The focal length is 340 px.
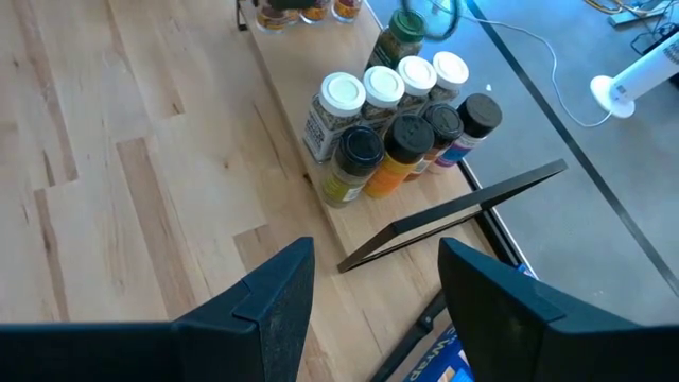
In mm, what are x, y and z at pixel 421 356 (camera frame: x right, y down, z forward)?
(89, 192, 400)

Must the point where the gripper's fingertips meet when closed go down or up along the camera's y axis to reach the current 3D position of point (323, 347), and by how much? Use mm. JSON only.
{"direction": "down", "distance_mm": 154}

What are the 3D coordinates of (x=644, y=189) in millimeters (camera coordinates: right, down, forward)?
(1565, -15, 1784)

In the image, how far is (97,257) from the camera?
359 mm

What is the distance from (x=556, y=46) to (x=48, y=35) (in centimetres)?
248.2

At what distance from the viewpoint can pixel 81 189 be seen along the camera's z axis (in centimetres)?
38.1

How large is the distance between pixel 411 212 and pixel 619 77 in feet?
7.395

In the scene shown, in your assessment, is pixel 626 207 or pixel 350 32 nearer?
pixel 350 32

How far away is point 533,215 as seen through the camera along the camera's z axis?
153.7 cm

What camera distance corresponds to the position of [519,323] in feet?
0.213

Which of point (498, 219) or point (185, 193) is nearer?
point (185, 193)

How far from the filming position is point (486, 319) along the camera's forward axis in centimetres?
7.7

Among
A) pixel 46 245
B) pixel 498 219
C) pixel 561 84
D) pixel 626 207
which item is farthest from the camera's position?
pixel 561 84

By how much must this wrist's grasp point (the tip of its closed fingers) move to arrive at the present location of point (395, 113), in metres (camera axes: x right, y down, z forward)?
(0.044, -0.106, 0.272)

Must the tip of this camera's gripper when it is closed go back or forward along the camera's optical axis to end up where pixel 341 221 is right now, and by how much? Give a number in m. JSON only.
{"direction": "forward", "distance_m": 0.287}

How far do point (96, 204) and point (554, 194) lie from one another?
69.68 inches

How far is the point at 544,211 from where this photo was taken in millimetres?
1561

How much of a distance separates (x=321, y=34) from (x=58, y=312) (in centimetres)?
45.8

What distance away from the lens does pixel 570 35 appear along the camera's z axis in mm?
2201

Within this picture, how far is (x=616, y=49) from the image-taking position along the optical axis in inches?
89.16

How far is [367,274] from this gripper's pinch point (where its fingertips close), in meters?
0.327

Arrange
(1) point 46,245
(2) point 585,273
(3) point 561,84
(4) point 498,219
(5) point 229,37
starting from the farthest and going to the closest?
(3) point 561,84 > (2) point 585,273 > (5) point 229,37 > (4) point 498,219 > (1) point 46,245

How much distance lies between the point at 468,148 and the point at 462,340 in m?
0.332

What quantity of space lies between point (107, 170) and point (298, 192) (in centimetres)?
22.3

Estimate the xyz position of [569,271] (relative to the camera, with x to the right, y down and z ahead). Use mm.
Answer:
(956, 338, 1461)

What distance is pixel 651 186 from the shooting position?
180.5cm

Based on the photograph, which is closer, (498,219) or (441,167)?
(441,167)
